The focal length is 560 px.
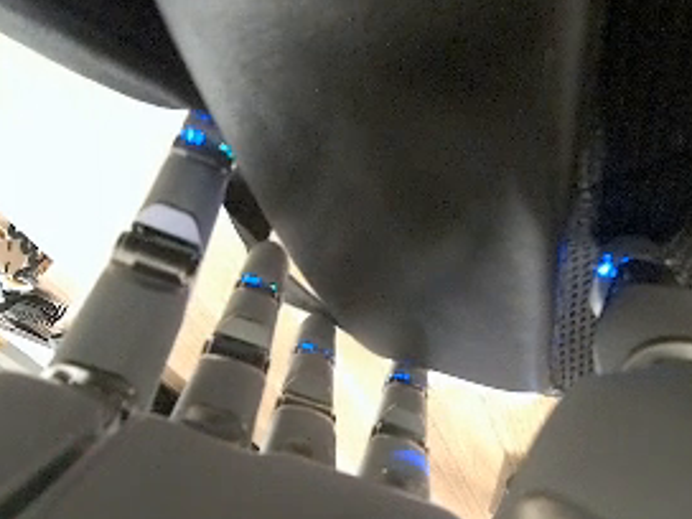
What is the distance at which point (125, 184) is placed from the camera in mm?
328

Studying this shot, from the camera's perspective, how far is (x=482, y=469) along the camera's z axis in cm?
40.6

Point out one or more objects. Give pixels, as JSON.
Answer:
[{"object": "backpack", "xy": [372, 100]}]

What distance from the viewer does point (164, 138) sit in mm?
270

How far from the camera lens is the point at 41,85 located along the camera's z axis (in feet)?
0.945

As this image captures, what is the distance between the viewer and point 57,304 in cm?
82.2
